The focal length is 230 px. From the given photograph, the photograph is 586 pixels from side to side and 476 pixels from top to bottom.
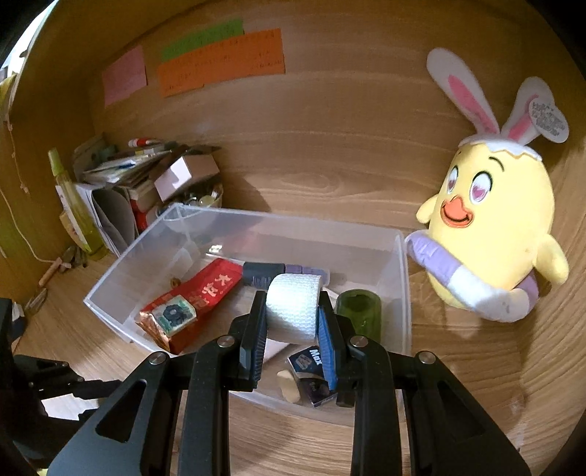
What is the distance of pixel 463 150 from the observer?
6.15 inches

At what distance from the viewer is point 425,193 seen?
0.260 metres

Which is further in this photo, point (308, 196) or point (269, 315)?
point (308, 196)

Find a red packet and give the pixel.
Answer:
(190,304)

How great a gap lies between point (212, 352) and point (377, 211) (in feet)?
0.947

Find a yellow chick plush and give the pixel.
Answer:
(491,234)

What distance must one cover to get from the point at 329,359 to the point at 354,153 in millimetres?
253

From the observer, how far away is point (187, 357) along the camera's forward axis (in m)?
0.073

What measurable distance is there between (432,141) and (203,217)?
290 mm

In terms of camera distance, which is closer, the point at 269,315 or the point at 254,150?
the point at 269,315

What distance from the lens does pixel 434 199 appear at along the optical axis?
244mm

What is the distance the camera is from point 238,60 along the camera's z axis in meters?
0.215

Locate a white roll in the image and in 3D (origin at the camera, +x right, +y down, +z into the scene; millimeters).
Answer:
(293, 308), at (2, 30, 104)

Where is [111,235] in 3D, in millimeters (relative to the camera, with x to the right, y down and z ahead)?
(-262, -11, 258)

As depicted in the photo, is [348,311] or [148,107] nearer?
[348,311]

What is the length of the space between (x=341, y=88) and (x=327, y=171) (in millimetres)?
114

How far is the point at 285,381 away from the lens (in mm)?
129

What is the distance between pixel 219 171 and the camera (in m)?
0.333

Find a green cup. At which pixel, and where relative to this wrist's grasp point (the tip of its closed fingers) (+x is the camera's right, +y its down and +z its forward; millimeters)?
(361, 311), offset (58, 19, 43)

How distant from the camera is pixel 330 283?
0.774 feet

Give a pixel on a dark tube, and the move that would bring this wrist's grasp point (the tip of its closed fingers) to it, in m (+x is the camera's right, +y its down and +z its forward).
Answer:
(264, 273), offset (-0.026, -0.006, 0.097)

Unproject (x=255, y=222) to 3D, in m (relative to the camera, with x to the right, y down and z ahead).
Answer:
(-0.034, -0.021, 0.228)
